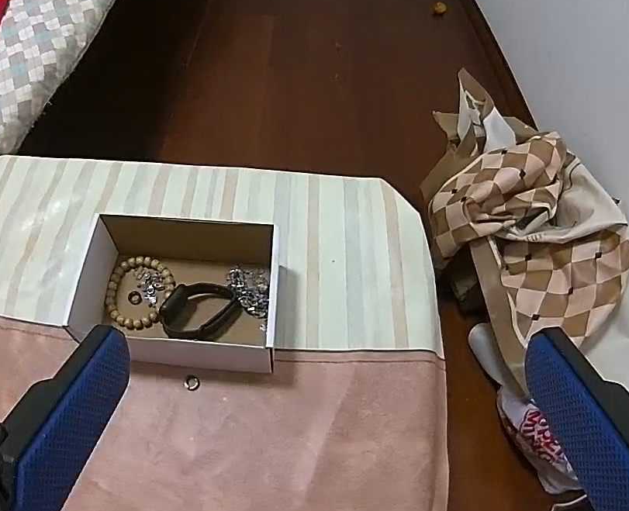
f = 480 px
**Question:** What's the camera's distance to the point at (613, 32)?
**Answer:** 30.6 inches

**Question:** What is the depth value of the point at (278, 398)?
**Answer:** 16.7 inches

**Question:** Depth-wise, how much farther is the point at (374, 105) than the point at (459, 353)?
**Answer:** 15.0 inches

**Question:** checking depth order, the point at (219, 406) or the point at (451, 360) nearer the camera?
**Answer:** the point at (219, 406)

**Question:** Compute the depth of the point at (139, 109) in camera coordinates.
**Answer:** 48.6 inches

